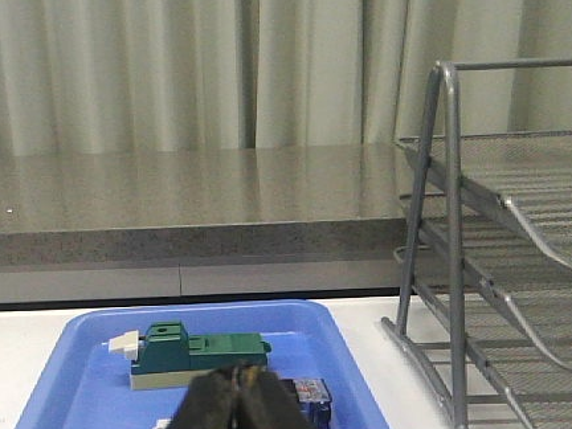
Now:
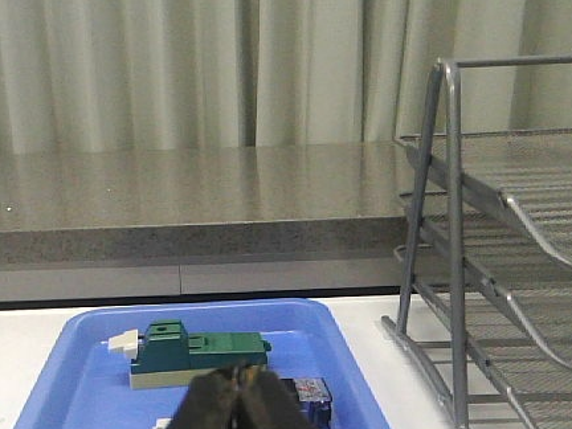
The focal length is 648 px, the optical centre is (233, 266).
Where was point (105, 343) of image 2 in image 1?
[105, 344]
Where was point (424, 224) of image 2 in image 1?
[423, 226]
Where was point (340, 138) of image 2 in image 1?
[340, 140]
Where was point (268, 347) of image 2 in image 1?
[268, 348]
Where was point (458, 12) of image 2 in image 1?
[457, 14]
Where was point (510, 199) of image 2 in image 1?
[508, 201]
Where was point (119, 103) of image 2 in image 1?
[119, 105]
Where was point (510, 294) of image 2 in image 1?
[509, 295]
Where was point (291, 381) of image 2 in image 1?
[291, 382]
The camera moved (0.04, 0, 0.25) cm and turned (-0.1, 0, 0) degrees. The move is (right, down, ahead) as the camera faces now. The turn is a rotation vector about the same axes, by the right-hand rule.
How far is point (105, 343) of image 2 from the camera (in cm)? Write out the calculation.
Match in image 1: (105, 344)
Lens distortion: small
With the camera's turn undone = (105, 344) rotated by (0.1, 0, 0) degrees = (105, 343)
Disparity in x = 105 - 105 = 0 px, too small to triangulate
Estimated depth: about 65.0 cm
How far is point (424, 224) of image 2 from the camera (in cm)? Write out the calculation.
Match in image 1: (423, 226)
Lens distortion: small
With the camera's turn undone = (423, 226) rotated by (0.1, 0, 0) degrees = (423, 225)
Disparity in x = 423 - 424 = -1 px, too small to triangulate
Estimated depth: about 55.9 cm
